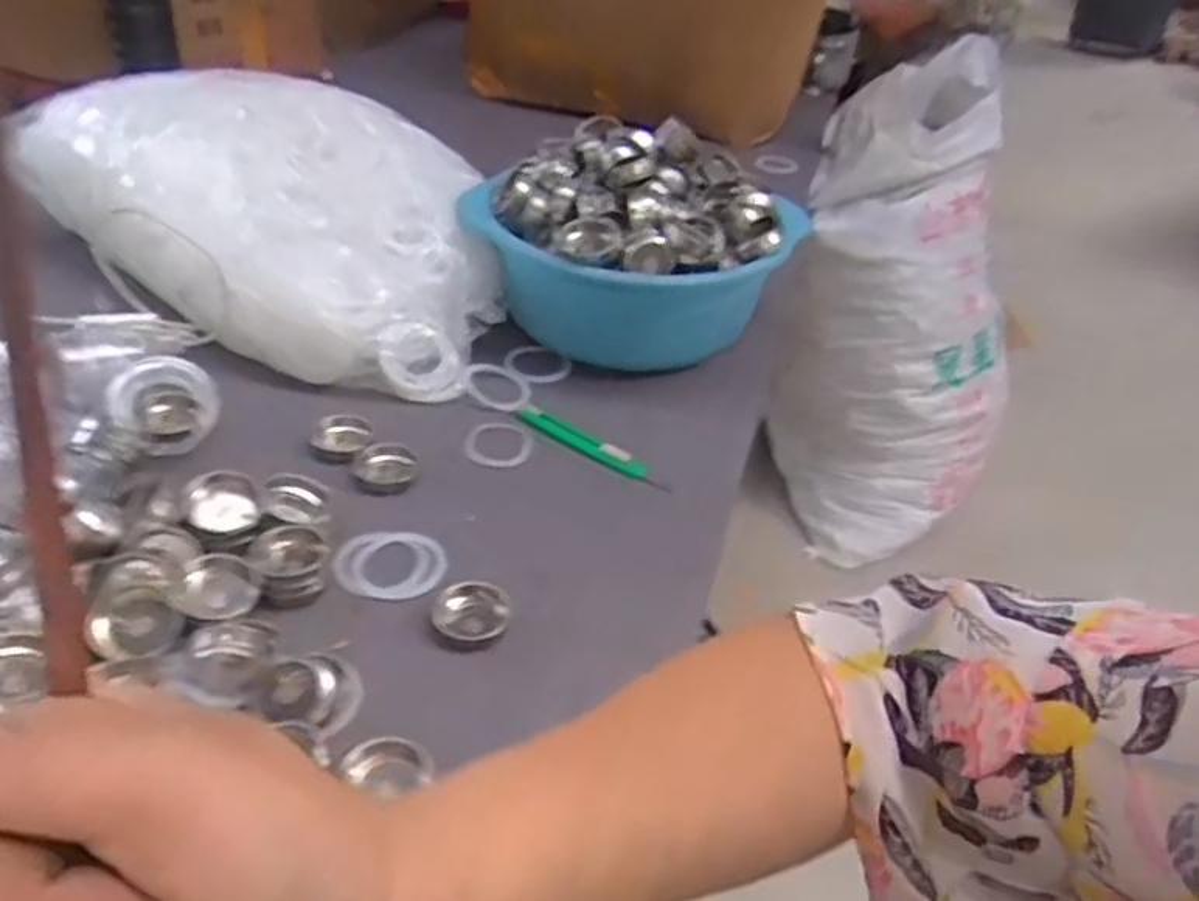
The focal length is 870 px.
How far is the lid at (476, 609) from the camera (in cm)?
54.2
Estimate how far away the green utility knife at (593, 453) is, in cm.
69.1
